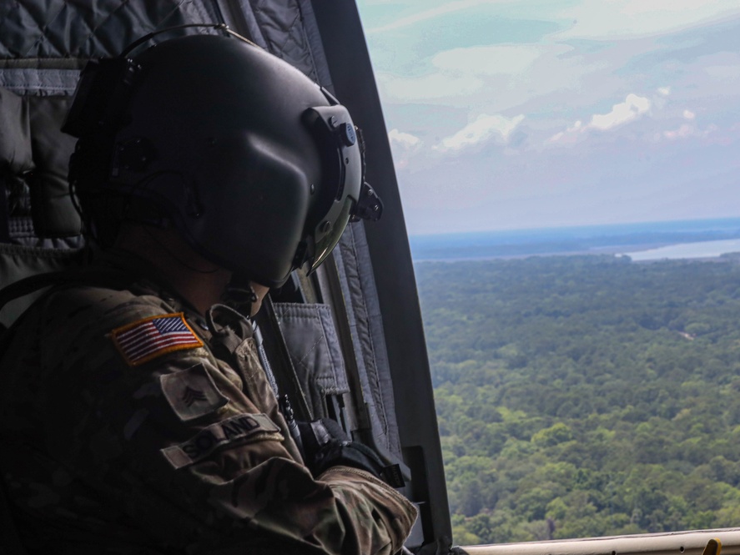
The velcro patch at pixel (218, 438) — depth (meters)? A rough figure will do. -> The velcro patch at pixel (218, 438) appears at a camera distance of 1.09 m.
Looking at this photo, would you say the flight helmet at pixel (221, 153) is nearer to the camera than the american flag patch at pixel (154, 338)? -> nope
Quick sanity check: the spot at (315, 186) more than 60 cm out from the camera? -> yep
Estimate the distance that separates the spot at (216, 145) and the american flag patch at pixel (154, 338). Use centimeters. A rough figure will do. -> distance from the spot at (216, 145) to the american flag patch at pixel (154, 338) is roughly 27 cm
